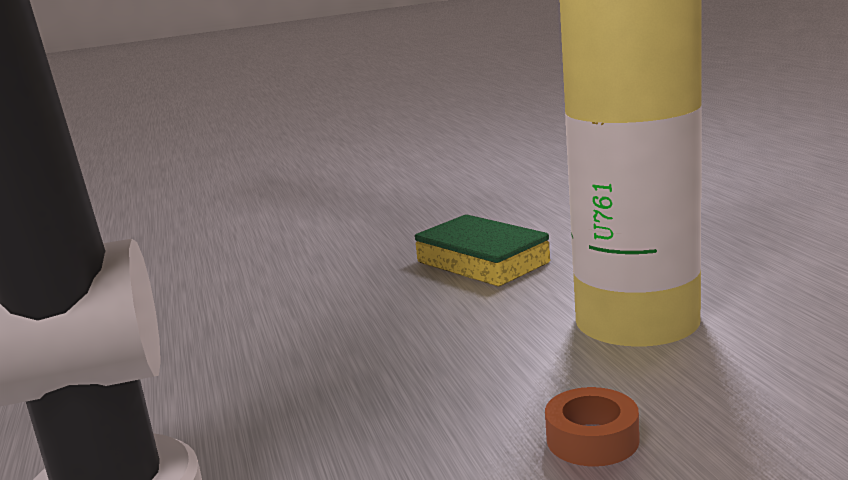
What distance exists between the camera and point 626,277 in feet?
1.879

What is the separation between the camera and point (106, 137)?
1.514 meters

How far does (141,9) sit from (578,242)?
3.079 m

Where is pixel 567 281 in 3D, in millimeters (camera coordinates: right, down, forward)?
(117, 34, 705)

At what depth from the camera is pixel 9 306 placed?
37.6cm

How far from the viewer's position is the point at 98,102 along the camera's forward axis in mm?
1918

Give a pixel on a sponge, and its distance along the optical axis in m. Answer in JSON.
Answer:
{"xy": [483, 249], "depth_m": 0.717}

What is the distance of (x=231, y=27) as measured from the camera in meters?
3.412

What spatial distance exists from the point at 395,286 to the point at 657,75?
300mm

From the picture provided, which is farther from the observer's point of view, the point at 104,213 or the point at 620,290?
the point at 104,213

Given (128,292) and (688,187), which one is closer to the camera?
(128,292)

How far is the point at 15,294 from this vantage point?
1.219ft

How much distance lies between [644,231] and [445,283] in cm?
21.4

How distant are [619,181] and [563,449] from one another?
178mm

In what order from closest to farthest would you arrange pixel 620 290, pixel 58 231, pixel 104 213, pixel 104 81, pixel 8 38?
pixel 8 38 → pixel 58 231 → pixel 620 290 → pixel 104 213 → pixel 104 81

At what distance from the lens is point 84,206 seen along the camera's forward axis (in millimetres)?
376

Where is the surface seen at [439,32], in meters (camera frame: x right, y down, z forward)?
(0.045, -0.605, 2.522)

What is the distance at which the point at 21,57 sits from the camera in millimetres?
328
